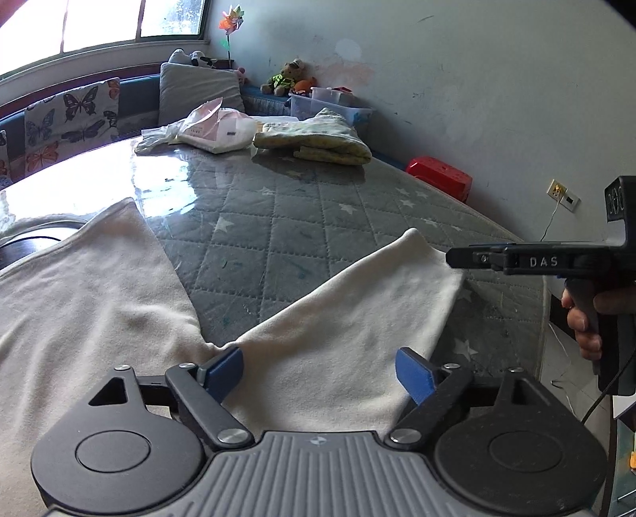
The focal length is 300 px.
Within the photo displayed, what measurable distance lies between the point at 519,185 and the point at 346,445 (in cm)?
159.1

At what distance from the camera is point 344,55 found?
1398 mm

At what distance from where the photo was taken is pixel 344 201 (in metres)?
0.348

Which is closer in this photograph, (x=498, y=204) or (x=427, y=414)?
(x=427, y=414)

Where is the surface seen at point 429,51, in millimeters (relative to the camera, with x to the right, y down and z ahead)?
(569, -1181, 1119)

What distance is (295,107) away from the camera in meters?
1.467

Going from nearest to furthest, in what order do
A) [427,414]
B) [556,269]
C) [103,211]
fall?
1. [427,414]
2. [556,269]
3. [103,211]

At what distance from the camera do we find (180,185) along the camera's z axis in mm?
312

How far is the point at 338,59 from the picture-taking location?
1.434 metres

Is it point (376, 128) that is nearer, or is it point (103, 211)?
point (103, 211)

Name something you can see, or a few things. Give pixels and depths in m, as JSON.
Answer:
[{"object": "cream trousers", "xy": [350, 318], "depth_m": 0.194}, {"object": "folded blanket", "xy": [318, 139], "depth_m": 0.423}, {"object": "garment", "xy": [99, 302], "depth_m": 0.168}, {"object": "bag", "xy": [215, 131], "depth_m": 0.375}, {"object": "table", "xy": [358, 223], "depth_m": 0.314}]

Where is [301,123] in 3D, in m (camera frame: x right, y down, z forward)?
(-0.037, -0.294, 0.505)

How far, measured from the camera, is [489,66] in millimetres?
984

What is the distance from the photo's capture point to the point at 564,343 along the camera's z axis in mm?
1219

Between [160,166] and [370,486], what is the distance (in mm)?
432

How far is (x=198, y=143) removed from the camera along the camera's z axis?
1.316 ft

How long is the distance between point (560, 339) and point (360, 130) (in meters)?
1.641

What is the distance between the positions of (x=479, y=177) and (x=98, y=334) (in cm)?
161.0
